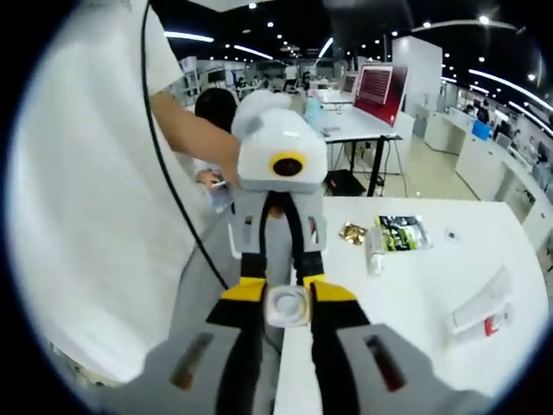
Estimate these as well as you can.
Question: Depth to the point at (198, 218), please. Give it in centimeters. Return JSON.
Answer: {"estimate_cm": 24.7}

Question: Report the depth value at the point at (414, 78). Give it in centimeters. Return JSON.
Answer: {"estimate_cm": 270.6}

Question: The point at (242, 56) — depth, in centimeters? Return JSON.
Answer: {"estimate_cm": 402.7}

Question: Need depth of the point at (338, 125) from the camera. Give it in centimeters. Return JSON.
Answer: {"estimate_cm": 54.9}

